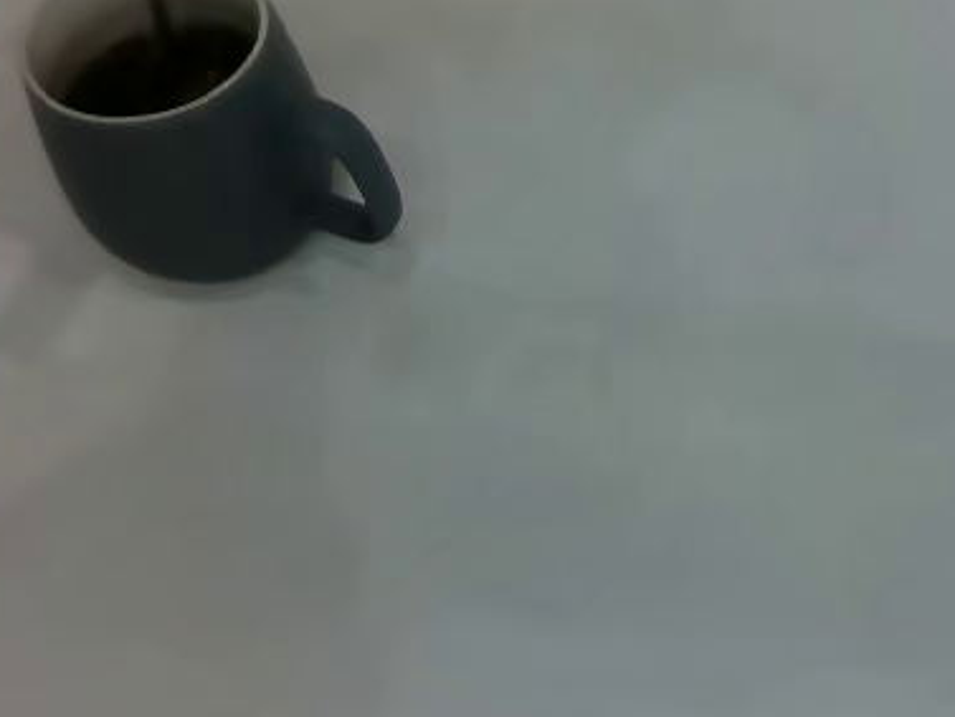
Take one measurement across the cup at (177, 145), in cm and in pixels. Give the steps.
True size ≈ 9.7 cm
Endpoints: (81, 221), (297, 53)
Size in the image = √((297 - 81)² + (221 - 53)²) = 274 px
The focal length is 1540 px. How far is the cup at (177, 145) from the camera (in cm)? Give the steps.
Distance = focal length × true size / size in the image = 1540 × 9.7 / 274 = 54.5 cm
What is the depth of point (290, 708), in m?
0.485
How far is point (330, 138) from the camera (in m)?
0.526
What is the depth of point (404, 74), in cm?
61.7
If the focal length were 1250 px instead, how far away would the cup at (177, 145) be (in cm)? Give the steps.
Distance = focal length × true size / size in the image = 1250 × 9.7 / 274 = 44.3 cm
